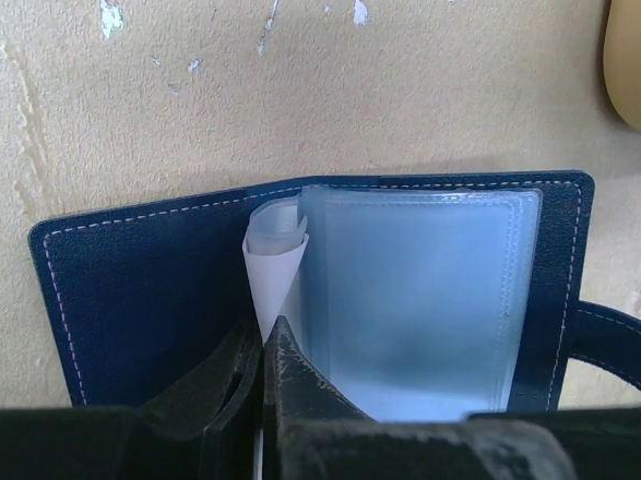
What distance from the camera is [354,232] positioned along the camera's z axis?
133 mm

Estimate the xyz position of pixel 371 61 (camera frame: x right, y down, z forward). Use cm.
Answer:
(1.6, -5.5, 14.7)

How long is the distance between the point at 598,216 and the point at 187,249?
7.30 inches

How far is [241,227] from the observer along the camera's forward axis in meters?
0.133

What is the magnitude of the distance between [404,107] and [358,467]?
0.464 feet

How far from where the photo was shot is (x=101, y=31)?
0.112m

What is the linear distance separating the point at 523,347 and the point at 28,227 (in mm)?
143

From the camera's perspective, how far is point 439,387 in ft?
0.476

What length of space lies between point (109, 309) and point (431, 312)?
0.090m

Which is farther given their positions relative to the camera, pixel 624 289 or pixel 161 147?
pixel 624 289

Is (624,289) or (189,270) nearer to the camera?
(189,270)

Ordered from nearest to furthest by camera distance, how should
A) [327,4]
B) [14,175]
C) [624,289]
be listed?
[14,175]
[327,4]
[624,289]

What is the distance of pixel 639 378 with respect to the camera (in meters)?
0.134

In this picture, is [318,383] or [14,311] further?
[14,311]

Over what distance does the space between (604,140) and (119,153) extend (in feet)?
0.634

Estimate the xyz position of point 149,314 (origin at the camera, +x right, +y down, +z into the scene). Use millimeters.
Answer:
(-48, 21, 127)

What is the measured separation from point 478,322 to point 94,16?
0.429 feet

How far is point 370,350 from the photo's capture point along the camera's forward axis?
0.468ft

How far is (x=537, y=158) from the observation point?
7.52 inches

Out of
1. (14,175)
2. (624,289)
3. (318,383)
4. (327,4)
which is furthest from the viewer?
(624,289)

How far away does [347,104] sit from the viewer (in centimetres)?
14.8

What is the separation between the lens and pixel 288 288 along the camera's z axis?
0.398 feet

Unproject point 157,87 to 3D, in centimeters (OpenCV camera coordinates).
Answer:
(-4.3, -4.0, 12.1)
